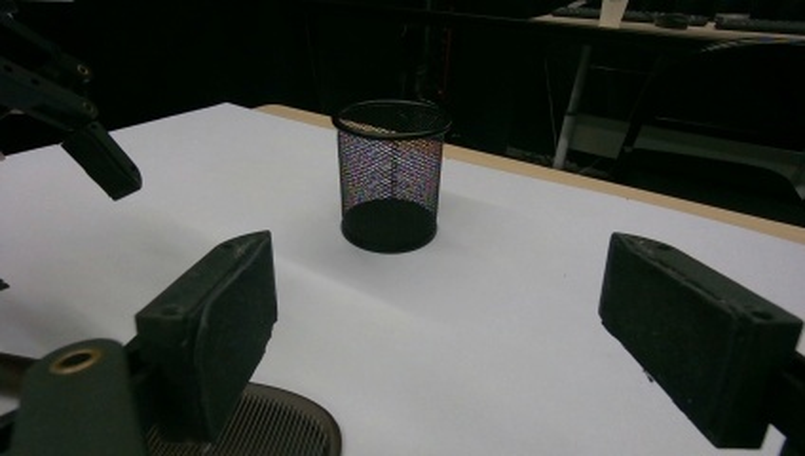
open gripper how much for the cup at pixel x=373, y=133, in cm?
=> Measured across, the cup at pixel x=373, y=133 comes to 7.5 centimetres.
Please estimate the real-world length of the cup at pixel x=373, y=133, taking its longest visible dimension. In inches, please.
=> At full length, the cup at pixel x=373, y=133 measures close to 4.9 inches.
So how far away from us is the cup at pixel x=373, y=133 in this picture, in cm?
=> Looking through the camera, the cup at pixel x=373, y=133 is about 27.6 centimetres away.
